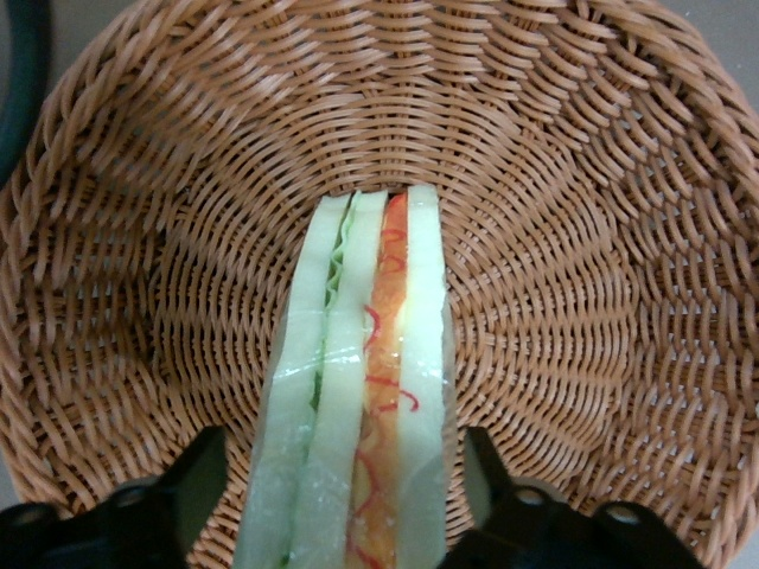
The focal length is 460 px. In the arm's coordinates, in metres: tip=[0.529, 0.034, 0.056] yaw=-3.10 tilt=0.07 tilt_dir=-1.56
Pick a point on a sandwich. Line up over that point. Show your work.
Sandwich: pixel (357, 392)
Spot straight below the gripper: (348, 437)
Error right in the picture ≈ 0.005 m
Error up in the picture ≈ 0.028 m
Picture right, in the arm's axes = (cos(yaw), sin(yaw)) = (cos(-3.10), sin(-3.10)) = (-0.999, -0.042)
Picture up, in the arm's axes = (-sin(yaw), cos(yaw)) = (0.042, -0.999)
Move = error right · picture right + error up · picture up = 0.005 · (-0.999, -0.042) + 0.028 · (0.042, -0.999) = (-0.004, -0.028) m
New position = tip + move = (0.529, 0.034) + (-0.004, -0.028) = (0.525, 0.006) m
Length of the move = √((-0.004)² + (-0.028)²) = 0.028 m
Lined up before moving (within 0.02 m)? 0.028 ≥ 0.02, so no
